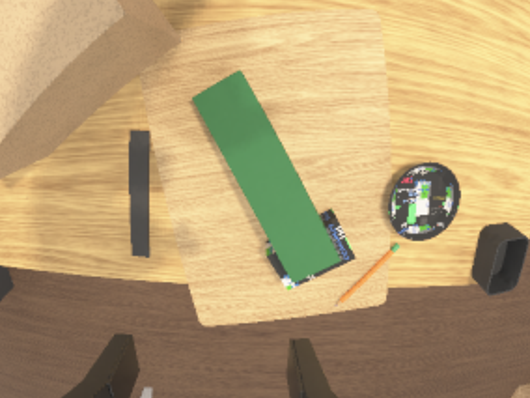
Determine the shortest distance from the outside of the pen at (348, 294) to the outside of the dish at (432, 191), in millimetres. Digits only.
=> 20
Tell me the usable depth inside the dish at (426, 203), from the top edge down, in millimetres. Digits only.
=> 15
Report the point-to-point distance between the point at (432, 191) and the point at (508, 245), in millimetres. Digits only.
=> 195
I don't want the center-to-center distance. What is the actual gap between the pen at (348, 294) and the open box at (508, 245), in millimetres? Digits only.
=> 141
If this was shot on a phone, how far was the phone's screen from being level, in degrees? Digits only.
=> 20
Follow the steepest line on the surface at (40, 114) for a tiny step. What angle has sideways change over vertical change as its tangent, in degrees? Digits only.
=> 0
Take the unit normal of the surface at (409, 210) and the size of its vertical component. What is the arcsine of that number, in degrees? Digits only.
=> 89
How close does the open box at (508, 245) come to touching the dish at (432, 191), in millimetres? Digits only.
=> 78
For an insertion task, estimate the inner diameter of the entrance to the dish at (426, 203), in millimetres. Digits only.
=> 106
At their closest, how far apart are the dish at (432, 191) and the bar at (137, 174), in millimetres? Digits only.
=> 297
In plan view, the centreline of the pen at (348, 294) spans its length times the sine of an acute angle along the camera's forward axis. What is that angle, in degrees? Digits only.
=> 51
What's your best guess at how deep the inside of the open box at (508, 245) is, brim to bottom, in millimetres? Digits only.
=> 47
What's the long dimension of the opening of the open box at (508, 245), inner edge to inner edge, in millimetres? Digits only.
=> 91
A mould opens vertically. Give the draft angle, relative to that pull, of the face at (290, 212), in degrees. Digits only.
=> 78
